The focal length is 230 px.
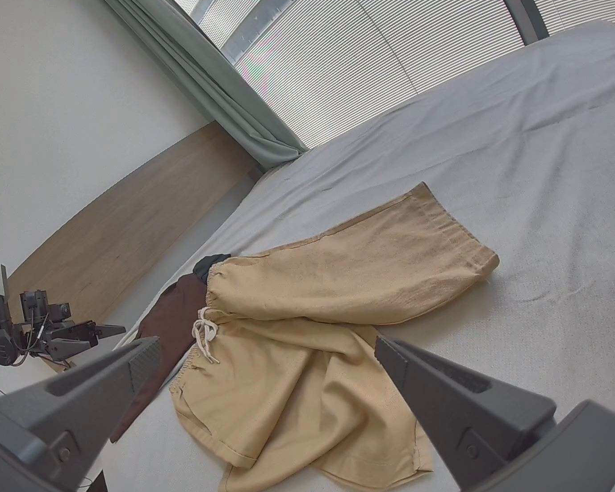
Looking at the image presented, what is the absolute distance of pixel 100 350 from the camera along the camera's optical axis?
64.4cm

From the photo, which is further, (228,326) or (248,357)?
(228,326)

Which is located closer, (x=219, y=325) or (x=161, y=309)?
(x=219, y=325)

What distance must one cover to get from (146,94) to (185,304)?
120.9 cm

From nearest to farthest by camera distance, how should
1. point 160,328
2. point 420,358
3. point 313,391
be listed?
point 420,358
point 313,391
point 160,328

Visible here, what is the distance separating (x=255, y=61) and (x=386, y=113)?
2.501 ft

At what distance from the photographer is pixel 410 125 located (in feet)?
2.074

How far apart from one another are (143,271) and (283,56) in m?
1.239

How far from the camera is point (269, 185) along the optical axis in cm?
109.2

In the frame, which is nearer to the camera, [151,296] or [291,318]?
[291,318]

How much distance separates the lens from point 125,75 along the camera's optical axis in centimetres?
81.1

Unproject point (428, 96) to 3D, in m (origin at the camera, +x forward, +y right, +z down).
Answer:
(0.736, 0.484, -0.545)

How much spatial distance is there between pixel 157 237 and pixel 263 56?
107.8 centimetres

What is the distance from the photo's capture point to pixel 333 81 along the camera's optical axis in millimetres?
989

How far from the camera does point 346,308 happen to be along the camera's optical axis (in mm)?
241

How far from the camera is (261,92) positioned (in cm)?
111.2

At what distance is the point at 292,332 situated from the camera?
0.917ft

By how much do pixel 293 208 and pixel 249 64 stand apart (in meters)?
0.989

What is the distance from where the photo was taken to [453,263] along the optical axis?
0.746 feet

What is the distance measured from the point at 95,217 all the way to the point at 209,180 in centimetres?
61.0

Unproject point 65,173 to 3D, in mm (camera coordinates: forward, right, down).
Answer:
(610, -1003, -289)

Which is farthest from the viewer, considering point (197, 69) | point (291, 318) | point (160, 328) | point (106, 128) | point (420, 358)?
point (197, 69)

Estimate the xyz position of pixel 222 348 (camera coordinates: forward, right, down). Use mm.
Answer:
(350, -135, 172)
